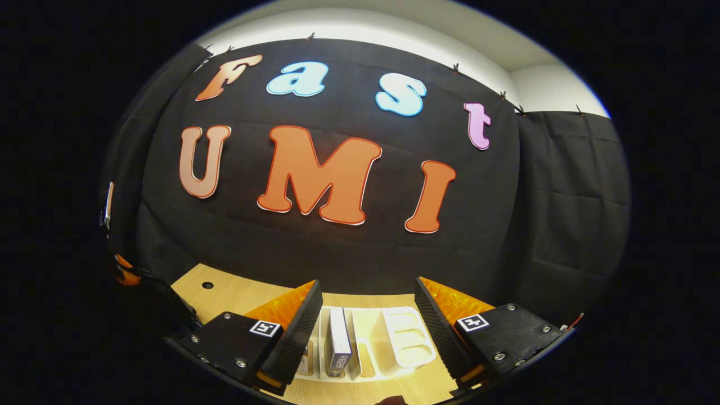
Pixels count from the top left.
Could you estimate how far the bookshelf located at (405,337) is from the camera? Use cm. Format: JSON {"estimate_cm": 31.0}
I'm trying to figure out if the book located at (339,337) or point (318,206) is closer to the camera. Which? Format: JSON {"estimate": "book located at (339,337)"}
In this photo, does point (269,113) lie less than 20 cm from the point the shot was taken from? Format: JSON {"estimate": false}
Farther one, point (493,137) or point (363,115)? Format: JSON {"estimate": "point (493,137)"}
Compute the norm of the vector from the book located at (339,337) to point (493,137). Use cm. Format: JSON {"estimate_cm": 101.5}
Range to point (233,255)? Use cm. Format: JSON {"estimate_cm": 58.6}
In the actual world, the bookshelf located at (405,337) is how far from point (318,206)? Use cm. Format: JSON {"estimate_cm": 50.1}
